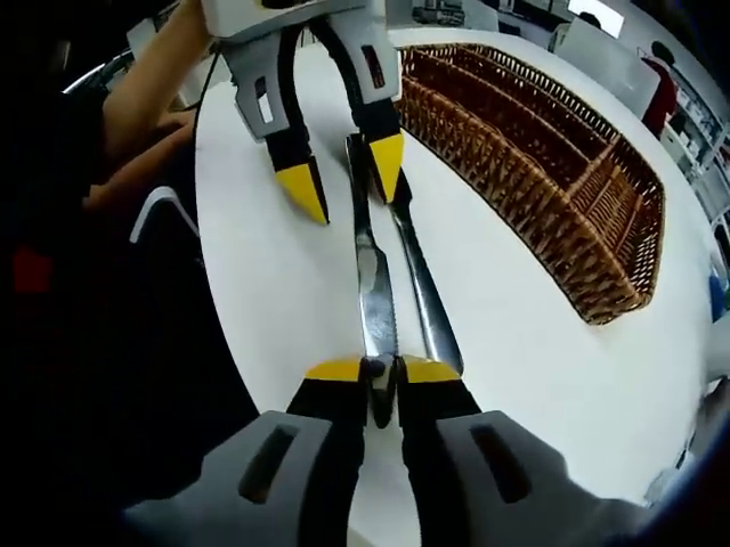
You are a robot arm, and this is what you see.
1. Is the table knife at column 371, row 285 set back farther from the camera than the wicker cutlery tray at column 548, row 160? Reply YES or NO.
NO
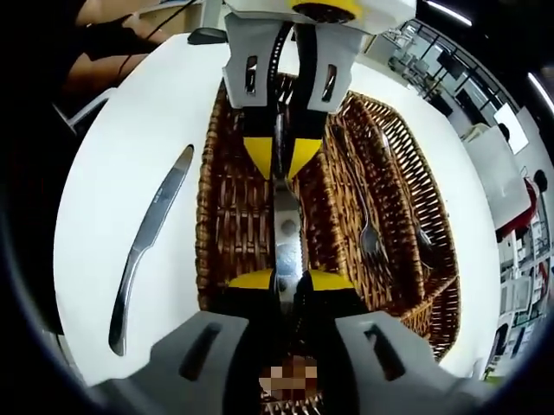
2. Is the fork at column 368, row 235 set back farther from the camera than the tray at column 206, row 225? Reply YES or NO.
YES
